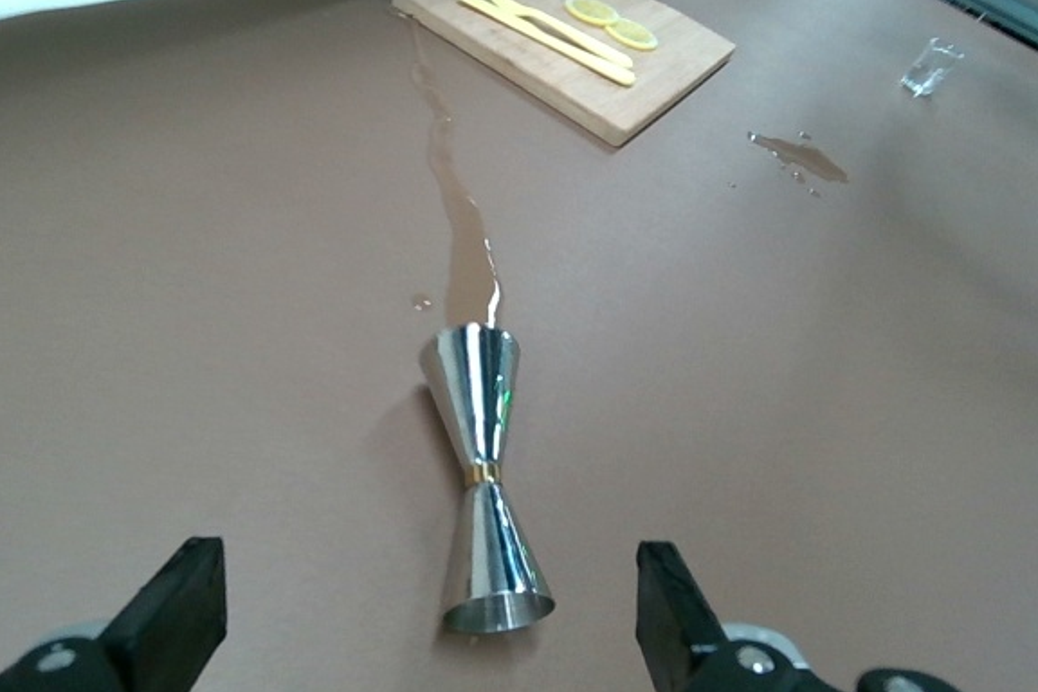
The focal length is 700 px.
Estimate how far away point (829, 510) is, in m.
0.364
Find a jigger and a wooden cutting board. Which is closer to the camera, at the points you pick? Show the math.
Jigger: pixel (498, 588), depth ≈ 26.1 cm
Wooden cutting board: pixel (613, 110), depth ≈ 56.7 cm
Comparison: 26.1 < 56.7
Answer: jigger
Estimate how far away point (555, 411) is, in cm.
35.2
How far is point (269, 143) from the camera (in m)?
0.426
